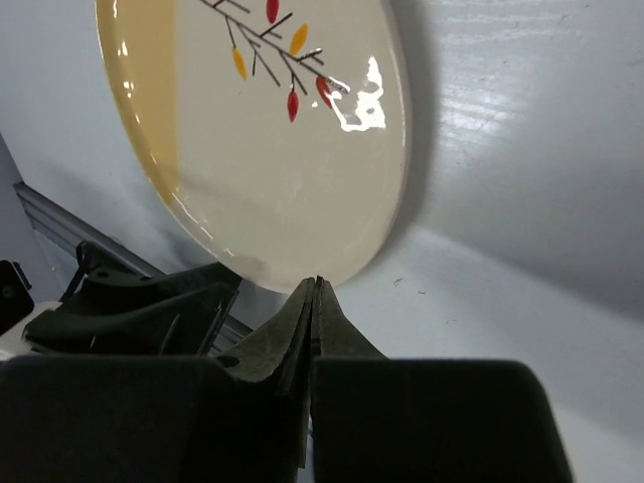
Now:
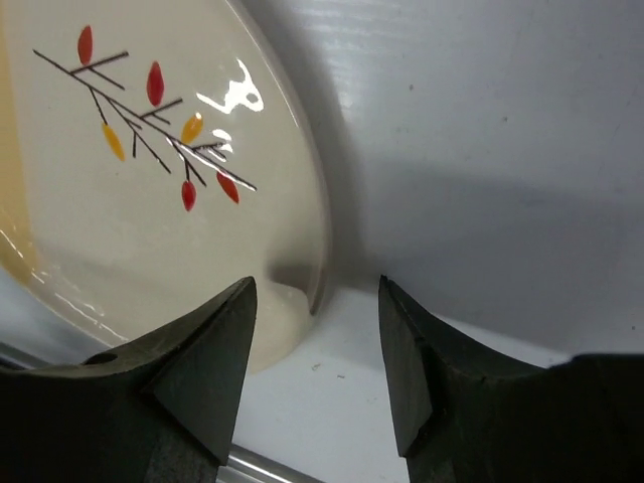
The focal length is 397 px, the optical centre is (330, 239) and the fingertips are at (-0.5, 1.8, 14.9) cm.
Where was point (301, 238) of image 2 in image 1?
[386, 137]
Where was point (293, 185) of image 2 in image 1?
[379, 80]
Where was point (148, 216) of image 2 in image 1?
[259, 128]
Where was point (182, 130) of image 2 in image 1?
[291, 42]
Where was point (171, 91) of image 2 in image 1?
[284, 7]
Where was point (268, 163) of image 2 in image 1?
[359, 61]
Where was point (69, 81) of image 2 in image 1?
[212, 13]
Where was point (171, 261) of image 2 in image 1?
[274, 172]
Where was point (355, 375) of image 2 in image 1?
[435, 294]
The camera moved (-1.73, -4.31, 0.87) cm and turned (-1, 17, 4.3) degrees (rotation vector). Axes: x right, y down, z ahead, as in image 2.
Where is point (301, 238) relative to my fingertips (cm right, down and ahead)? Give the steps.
Match in image 1: (386, 137)
Lens distortion: small
Without the rotation = (386, 137) rotated by (1, -17, -4.3) degrees = (259, 129)
Shift in y = 129 − 238 = -109 px
Pixels from centre = 129 − 239 = -110 px
Depth = (focal length × move down − pixels from centre × move ahead) ÷ shift = (397 × (-4.31) − (-110) × 0.87) ÷ (-109) = (-1711.07 − (-95.7)) ÷ (-109) = -1615.37 ÷ (-109) = 14.8 cm
Right of the camera = (x − centre x) × depth ÷ focal length = (301 − 330) × 14.8 ÷ 397 = -1.1 cm
Down from the camera = (y − centre y) × depth ÷ focal length = (238 − 239) × 14.8 ÷ 397 = 0.0 cm
Offset = (right, down, depth) − fingertips = (-1.1, 0.0, 14.8) − (-0.5, 1.8, 14.9) = (-0.6, -1.8, -0.1) cm
Between the fingers? maybe
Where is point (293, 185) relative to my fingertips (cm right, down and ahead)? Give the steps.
Match in image 1: (379, 80)
Lens distortion: small
Without the rotation = (379, 80) rotated by (1, -17, -4.3) degrees = (248, 71)
Shift in y = 71 − 185 = -114 px
Pixels from centre = 71 − 239 = -168 px
Depth = (focal length × move down − pixels from centre × move ahead) ÷ shift = (397 × (-4.31) − (-168) × 0.87) ÷ (-114) = (-1711.07 − (-146.16)) ÷ (-114) = -1564.91 ÷ (-114) = 13.7 cm
Right of the camera = (x − centre x) × depth ÷ focal length = (293 − 330) × 13.7 ÷ 397 = -1.3 cm
Down from the camera = (y − centre y) × depth ÷ focal length = (185 − 239) × 13.7 ÷ 397 = -1.9 cm
Offset = (right, down, depth) − fingertips = (-1.3, -1.9, 13.7) − (-0.5, 1.8, 14.9) = (-0.8, -3.7, -1.2) cm
Between the fingers? no
